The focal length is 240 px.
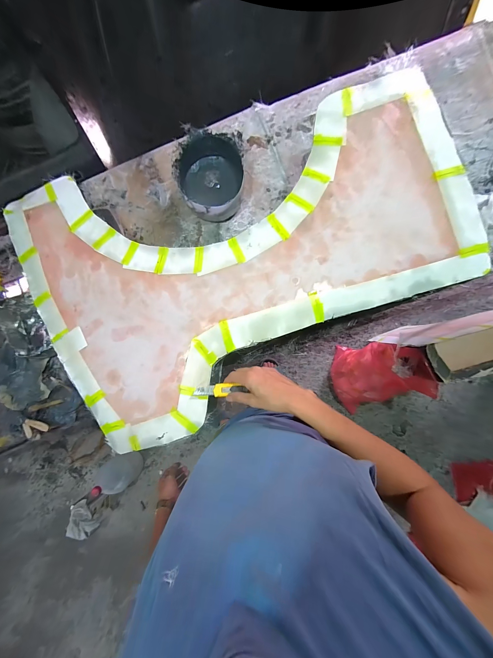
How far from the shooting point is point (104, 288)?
52.0 centimetres

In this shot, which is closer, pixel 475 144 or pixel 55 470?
pixel 475 144

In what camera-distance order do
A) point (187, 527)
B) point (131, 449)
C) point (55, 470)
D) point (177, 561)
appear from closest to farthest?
1. point (177, 561)
2. point (187, 527)
3. point (131, 449)
4. point (55, 470)

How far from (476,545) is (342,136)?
65.9cm

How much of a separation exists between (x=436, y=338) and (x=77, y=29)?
1639mm

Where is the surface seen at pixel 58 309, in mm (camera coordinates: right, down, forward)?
(-414, -38, 520)

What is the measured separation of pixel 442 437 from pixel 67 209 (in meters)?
1.80

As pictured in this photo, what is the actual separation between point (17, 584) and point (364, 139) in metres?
2.56

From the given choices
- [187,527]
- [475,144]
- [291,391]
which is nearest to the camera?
[187,527]

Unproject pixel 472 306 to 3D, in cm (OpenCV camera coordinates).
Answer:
(116.5, -10.1, 130.2)

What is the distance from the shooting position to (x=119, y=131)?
112.9cm

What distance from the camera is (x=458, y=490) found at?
120.9cm

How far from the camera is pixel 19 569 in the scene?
4.146 feet

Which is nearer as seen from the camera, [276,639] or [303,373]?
[276,639]

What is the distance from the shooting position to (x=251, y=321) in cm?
50.1

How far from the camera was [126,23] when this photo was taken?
941 mm

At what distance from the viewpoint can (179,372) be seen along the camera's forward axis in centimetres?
49.2

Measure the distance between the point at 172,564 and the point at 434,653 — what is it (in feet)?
0.78

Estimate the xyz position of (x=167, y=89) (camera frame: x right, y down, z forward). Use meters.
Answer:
(-0.335, -0.982, 1.086)

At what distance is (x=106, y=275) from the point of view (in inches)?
20.55

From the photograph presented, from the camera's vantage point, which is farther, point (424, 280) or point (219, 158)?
point (219, 158)

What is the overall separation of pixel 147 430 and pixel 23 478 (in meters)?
1.54

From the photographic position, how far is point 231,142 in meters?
0.62
